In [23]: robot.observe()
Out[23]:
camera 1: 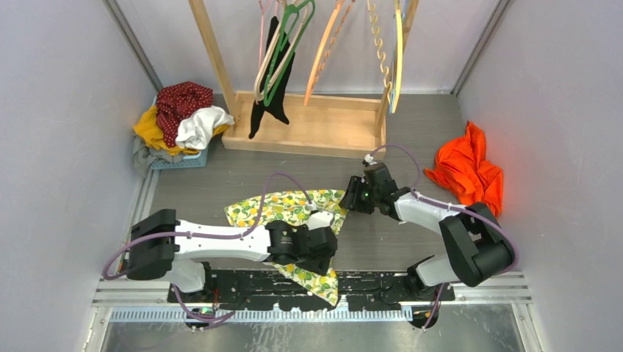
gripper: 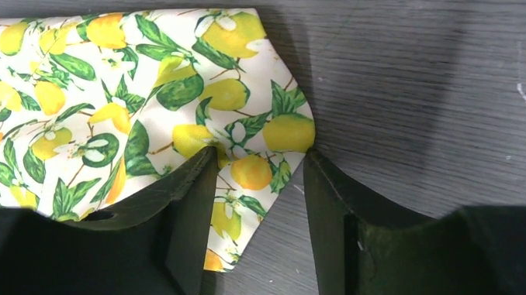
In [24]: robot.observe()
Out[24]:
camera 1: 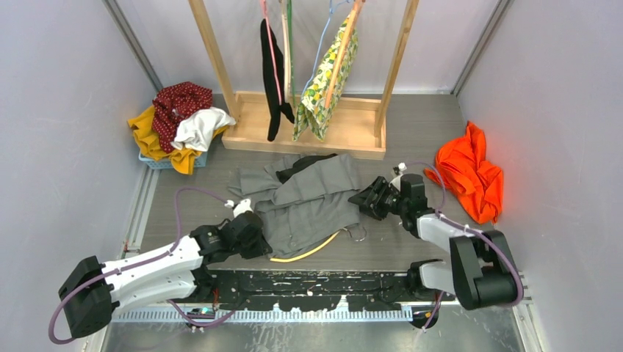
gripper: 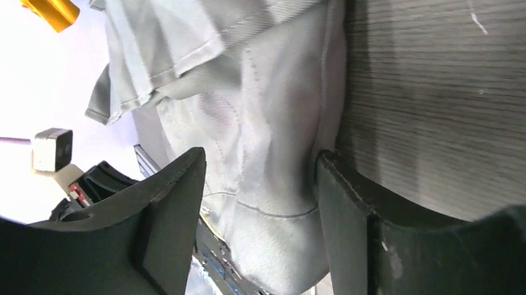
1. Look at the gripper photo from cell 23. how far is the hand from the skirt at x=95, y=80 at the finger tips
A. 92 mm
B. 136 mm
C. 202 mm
A
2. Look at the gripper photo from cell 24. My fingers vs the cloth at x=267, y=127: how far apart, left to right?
Right by 4 mm
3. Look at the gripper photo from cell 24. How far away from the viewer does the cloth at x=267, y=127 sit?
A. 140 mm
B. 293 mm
A
